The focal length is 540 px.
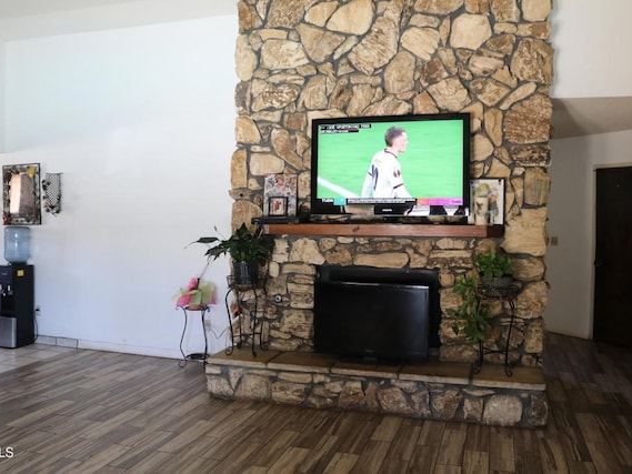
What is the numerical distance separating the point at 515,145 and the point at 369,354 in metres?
1.80

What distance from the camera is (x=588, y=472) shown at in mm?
2822

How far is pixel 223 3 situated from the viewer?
4560mm

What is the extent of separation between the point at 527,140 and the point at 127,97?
143 inches

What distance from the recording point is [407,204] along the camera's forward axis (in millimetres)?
3878

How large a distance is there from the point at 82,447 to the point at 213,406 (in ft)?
3.05

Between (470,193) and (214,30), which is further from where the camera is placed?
(214,30)

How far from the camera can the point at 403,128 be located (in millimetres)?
3878

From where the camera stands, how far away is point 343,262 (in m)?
4.06

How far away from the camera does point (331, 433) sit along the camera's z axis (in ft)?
10.9

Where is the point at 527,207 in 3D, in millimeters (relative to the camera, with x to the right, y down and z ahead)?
(1475, -209, 3747)

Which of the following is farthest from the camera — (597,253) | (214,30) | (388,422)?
(597,253)

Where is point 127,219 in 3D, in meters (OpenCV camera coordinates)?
(-1.83, -0.17, 5.24)

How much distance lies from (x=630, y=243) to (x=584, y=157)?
106 centimetres

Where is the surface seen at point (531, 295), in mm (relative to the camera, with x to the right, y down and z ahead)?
(1506, 411, 3747)

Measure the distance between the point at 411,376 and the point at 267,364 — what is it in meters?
1.03

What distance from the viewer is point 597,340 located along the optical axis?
5.93 meters

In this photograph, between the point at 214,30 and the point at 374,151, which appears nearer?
the point at 374,151

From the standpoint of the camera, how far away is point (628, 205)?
564 cm

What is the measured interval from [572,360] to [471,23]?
10.7 feet

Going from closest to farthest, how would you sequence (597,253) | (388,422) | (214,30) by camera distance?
1. (388,422)
2. (214,30)
3. (597,253)

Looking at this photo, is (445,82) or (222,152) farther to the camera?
(222,152)

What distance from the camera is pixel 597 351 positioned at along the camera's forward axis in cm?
547
